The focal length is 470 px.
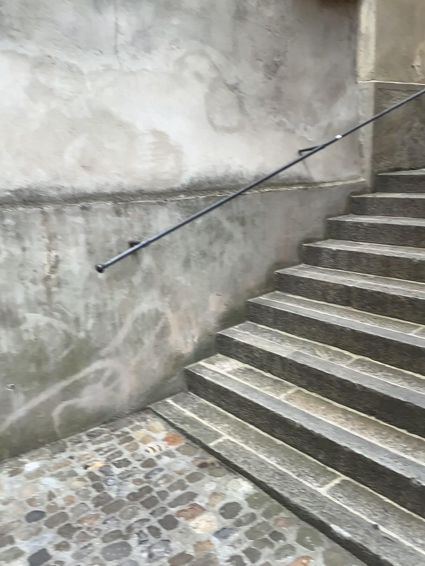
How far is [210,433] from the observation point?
2.59 m

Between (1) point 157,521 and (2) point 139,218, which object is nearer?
(1) point 157,521

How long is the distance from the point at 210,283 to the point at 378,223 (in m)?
1.38

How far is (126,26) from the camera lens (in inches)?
110

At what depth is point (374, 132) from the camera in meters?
4.20

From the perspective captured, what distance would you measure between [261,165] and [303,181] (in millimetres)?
438

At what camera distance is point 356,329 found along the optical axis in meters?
2.77

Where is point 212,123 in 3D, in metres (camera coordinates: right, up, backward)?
(0.01, 1.06, -3.26)

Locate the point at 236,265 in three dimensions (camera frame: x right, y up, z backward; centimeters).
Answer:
(18, 8, -341)

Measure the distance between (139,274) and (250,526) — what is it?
5.05 ft

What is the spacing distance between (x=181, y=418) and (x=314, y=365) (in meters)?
0.83

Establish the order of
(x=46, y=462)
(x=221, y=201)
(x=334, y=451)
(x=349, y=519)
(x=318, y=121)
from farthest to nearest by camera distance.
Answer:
(x=318, y=121) → (x=221, y=201) → (x=46, y=462) → (x=334, y=451) → (x=349, y=519)

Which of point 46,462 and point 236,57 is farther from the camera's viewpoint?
point 236,57

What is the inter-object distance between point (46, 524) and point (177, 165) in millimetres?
2137

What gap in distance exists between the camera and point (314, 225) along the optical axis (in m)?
3.86

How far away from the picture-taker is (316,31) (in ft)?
12.5

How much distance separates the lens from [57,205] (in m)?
2.58

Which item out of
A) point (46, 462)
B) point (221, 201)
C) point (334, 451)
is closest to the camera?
point (334, 451)

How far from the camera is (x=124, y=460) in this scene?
2.42 meters

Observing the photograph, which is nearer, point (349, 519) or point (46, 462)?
point (349, 519)

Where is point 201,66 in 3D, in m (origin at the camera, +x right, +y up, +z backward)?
(-0.07, 1.41, -3.17)

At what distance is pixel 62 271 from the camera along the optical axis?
2609 mm

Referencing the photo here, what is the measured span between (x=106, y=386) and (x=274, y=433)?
1.03 metres
